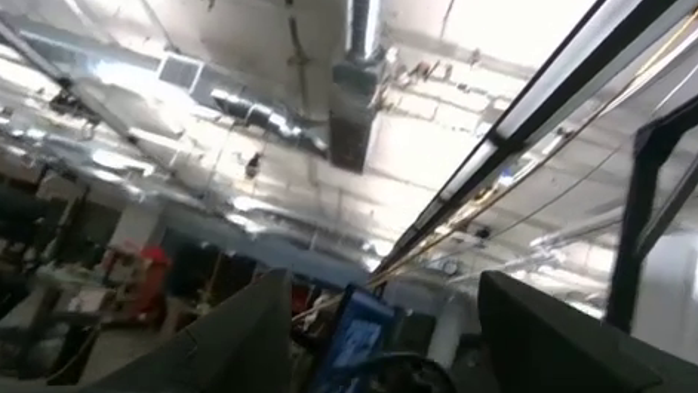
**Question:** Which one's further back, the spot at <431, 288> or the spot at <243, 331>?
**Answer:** Of the two, the spot at <431, 288> and the spot at <243, 331>, the farther is the spot at <431, 288>.

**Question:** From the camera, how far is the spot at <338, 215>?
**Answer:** The spot at <338, 215> has a depth from the camera of 5.047 metres.

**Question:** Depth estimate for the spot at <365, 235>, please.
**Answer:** Along the camera's viewing axis, the spot at <365, 235> is 5.049 metres out.

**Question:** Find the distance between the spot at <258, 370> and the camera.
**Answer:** In this image, the depth of the spot at <258, 370> is roughly 0.076 metres.

